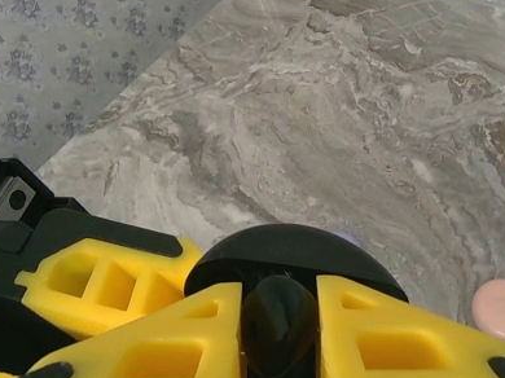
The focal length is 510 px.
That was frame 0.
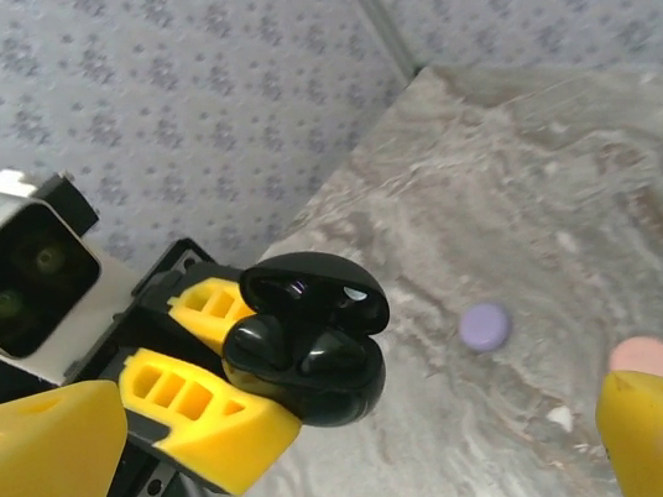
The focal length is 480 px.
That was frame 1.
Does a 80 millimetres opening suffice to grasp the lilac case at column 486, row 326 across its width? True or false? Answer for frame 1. True.
